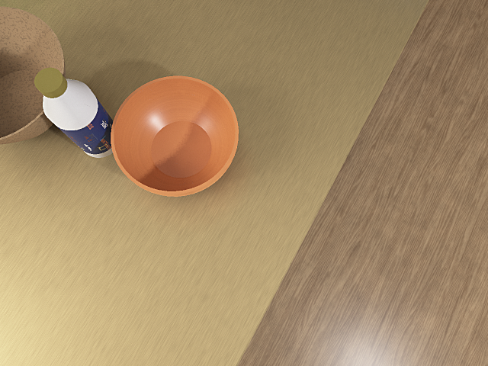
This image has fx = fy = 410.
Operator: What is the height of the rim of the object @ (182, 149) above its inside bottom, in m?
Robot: 0.06
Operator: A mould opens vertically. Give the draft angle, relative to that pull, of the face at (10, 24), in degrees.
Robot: 22
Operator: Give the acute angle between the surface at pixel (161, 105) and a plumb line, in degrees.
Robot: 39
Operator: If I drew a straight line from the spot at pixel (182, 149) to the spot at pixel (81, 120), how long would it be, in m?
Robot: 0.15
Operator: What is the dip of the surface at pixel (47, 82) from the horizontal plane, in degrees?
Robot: 0
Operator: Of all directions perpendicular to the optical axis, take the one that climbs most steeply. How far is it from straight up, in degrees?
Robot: 74
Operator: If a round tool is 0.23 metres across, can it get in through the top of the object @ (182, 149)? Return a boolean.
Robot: False
